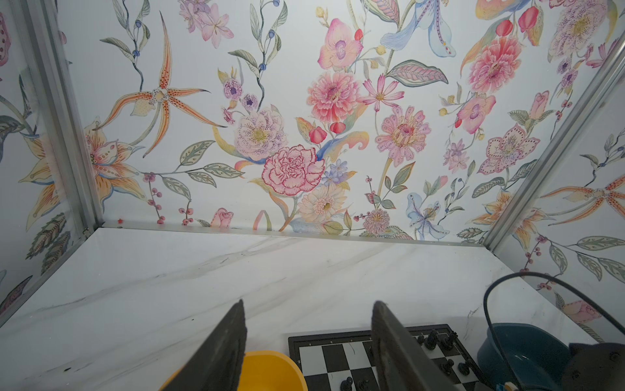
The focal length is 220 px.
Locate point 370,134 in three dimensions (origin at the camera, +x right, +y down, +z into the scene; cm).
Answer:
(15.6, -13.3, 56.2)

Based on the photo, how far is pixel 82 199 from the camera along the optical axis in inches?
18.15

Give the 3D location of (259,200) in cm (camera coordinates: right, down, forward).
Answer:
(-13.2, 2.5, 57.7)

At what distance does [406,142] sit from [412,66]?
0.558ft

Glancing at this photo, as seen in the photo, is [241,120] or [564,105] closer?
[241,120]

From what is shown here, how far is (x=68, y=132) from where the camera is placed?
15.93 inches

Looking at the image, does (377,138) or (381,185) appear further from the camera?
(381,185)

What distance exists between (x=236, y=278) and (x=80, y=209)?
14.53 inches

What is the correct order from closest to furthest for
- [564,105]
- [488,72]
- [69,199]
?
1. [69,199]
2. [488,72]
3. [564,105]

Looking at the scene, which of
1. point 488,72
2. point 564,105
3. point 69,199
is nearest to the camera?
point 69,199

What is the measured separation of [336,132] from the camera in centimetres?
54.2

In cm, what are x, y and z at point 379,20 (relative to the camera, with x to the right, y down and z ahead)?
(14.6, -32.9, 45.3)

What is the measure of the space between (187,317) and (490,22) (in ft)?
2.710

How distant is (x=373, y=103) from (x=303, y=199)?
0.288m

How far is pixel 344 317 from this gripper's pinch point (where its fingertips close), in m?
0.373

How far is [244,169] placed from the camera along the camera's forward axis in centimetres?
53.5

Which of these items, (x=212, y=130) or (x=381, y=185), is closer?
(x=212, y=130)

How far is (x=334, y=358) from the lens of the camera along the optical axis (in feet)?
1.088

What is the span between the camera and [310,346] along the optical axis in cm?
34.1

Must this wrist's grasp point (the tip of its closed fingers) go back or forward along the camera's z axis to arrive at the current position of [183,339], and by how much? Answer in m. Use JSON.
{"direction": "forward", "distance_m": 0.235}

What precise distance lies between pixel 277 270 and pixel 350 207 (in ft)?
0.911

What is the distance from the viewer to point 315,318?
0.403m

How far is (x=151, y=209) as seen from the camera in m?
0.530

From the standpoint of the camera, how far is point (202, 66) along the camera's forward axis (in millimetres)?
428

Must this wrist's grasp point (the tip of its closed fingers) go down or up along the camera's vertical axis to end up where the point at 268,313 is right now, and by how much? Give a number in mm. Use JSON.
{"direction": "down", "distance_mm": 156}

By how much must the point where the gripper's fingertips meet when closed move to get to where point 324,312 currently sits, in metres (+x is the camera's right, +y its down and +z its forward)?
(0.029, 0.166, 0.323)

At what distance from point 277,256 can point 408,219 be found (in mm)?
446
